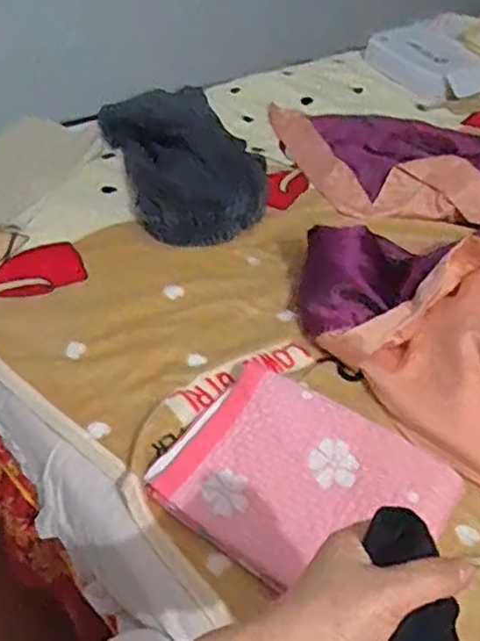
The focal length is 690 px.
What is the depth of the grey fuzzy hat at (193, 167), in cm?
103.0
